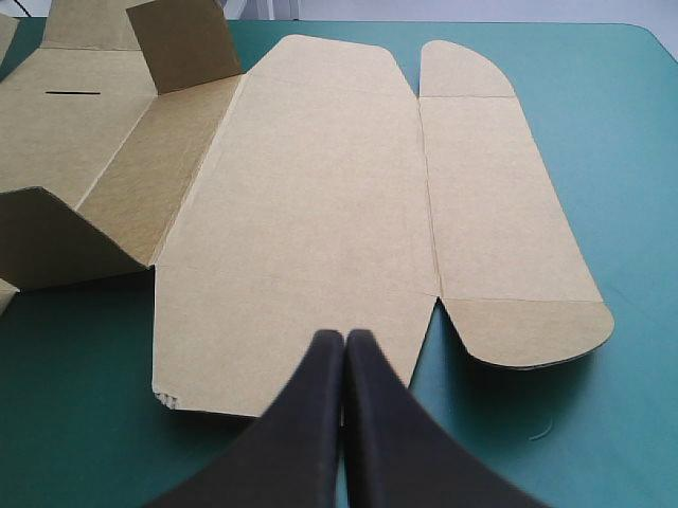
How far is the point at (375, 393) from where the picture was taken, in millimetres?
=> The depth is 89 millimetres.
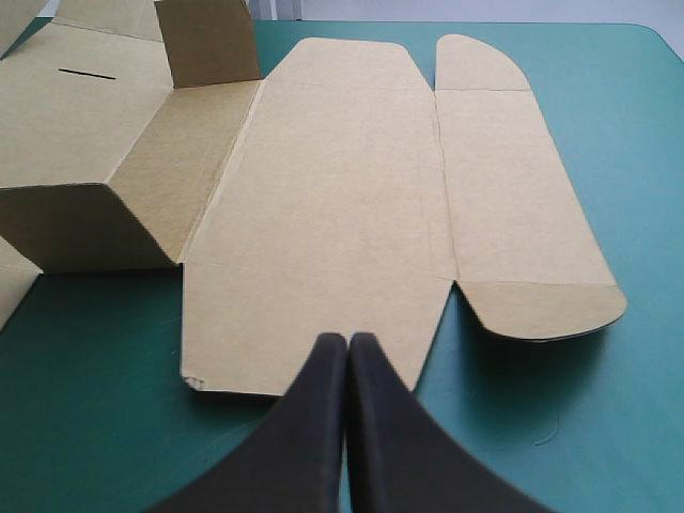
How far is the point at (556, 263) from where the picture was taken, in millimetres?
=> The depth is 351 millimetres.
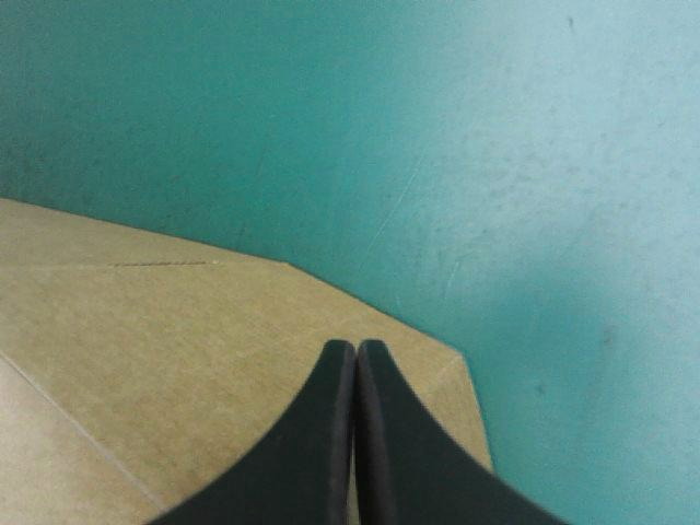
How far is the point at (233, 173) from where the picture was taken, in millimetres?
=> The depth is 309 millimetres.
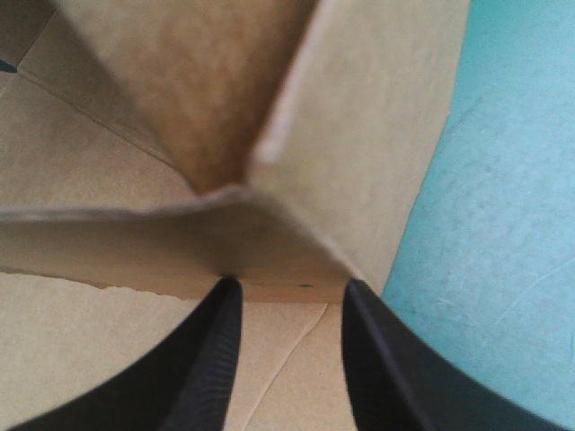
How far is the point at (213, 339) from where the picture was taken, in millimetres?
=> The depth is 87 millimetres.
